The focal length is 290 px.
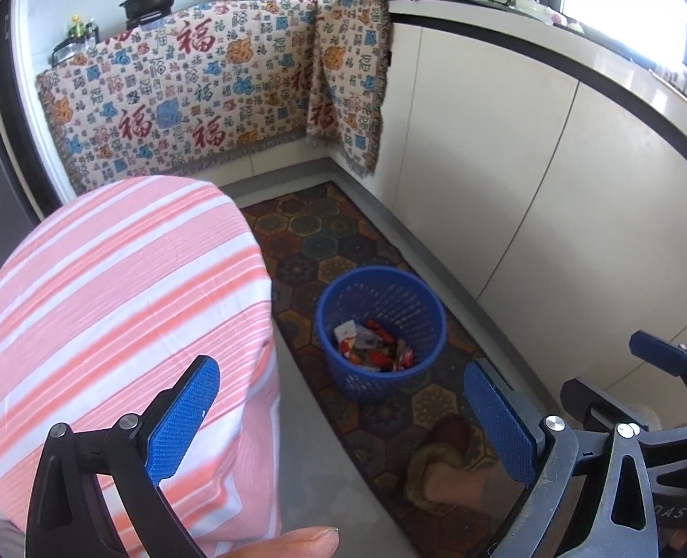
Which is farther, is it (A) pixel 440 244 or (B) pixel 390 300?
(A) pixel 440 244

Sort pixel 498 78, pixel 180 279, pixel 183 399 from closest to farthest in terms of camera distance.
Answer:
pixel 183 399 < pixel 180 279 < pixel 498 78

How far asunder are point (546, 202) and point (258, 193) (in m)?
1.060

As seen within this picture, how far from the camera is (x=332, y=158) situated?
122.7 centimetres

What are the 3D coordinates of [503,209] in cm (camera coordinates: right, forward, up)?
(35.4, 56.1, 15.3)

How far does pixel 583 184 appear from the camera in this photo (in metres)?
0.367

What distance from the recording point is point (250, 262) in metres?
0.344

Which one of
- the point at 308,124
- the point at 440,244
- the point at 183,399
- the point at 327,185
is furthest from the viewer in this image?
the point at 327,185

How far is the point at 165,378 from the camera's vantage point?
0.240 metres

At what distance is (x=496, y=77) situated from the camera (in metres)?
0.423

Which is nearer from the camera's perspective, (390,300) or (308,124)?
(390,300)

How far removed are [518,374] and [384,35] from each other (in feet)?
3.321

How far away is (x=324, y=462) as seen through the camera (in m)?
0.569

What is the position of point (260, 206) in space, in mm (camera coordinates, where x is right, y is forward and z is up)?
(-340, 1135, 298)

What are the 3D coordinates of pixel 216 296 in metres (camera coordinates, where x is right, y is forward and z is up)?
(-0.144, 0.308, -0.020)

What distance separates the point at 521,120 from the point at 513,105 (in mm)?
34

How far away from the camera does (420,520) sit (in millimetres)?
470

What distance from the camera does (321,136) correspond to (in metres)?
1.000

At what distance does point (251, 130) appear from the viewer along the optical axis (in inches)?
36.65

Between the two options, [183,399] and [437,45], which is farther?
[437,45]

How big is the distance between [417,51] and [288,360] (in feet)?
2.854

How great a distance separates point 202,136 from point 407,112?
682 mm

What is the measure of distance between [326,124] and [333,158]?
0.222 metres
